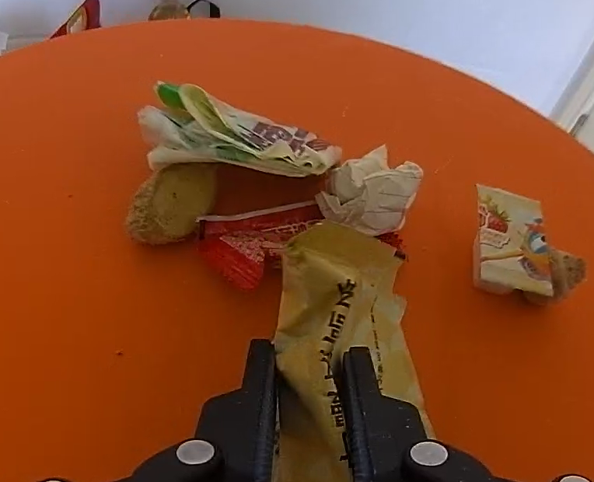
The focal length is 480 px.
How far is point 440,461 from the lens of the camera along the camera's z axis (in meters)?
0.074

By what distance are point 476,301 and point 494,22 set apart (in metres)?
0.972

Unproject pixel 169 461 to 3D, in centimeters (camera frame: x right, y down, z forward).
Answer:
(-2.1, 3.7, 7.5)

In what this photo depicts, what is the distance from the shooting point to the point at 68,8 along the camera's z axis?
766 mm

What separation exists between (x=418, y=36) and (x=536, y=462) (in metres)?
0.973

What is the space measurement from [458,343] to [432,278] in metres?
0.030

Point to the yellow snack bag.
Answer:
(340,316)

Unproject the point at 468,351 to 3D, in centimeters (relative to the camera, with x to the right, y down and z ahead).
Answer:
(6.6, 4.3, 17.9)

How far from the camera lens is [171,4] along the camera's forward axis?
79.3cm

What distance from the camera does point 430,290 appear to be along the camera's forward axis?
19.3 centimetres

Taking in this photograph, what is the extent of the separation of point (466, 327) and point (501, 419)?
40 millimetres

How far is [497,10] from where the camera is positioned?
0.915 m

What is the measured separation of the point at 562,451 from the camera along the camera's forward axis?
15.8 cm

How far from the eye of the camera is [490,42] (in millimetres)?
988

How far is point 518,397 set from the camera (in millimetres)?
170
